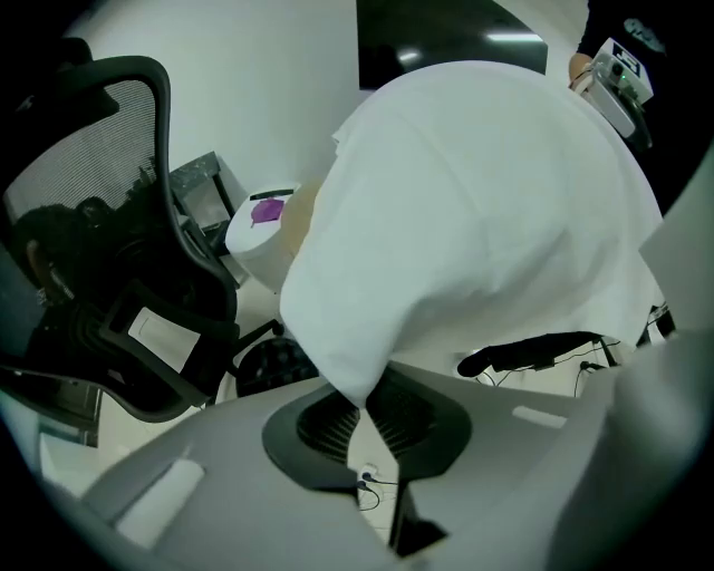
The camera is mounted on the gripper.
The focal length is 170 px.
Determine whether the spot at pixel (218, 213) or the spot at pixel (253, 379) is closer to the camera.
spot at pixel (253, 379)
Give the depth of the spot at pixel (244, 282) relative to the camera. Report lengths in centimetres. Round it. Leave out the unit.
107
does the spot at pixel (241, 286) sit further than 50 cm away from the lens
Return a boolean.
True
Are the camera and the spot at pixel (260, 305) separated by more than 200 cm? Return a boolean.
False
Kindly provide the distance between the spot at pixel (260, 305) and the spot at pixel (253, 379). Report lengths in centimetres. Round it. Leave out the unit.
57
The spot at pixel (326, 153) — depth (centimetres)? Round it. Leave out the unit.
94
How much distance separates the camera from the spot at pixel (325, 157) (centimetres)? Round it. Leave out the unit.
96
